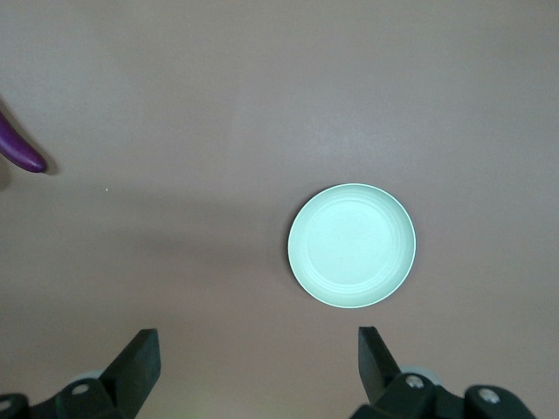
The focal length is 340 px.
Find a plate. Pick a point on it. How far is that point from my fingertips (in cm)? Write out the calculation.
Where the fingertips would meet: at (259, 333), depth ~ 16.4 cm
Plate: at (352, 236), depth ~ 60.7 cm
Ahead = object depth - fingertip depth = 60.7 - 16.4 = 44.3 cm
Right of the fingertips ~ 13.8 cm
Down from the fingertips ~ -1.4 cm
Total distance = sqrt(ahead**2 + right**2 + down**2) = sqrt(44.3**2 + 13.8**2 + (-1.4)**2) = 46.4 cm
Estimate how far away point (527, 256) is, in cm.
61.0
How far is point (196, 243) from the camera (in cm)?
61.4
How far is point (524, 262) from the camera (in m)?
0.612
